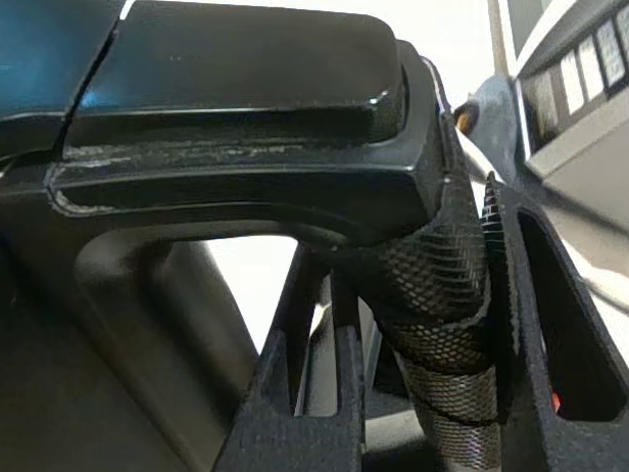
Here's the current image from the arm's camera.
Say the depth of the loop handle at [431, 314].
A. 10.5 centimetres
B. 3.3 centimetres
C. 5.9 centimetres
A
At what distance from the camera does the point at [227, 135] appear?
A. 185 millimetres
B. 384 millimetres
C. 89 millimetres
C
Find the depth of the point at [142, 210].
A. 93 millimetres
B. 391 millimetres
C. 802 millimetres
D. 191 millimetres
A
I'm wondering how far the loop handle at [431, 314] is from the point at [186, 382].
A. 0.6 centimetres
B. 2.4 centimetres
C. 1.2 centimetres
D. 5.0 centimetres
D
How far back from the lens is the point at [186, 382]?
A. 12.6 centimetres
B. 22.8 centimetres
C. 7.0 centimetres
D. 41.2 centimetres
A
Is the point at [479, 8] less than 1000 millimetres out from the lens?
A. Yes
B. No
A
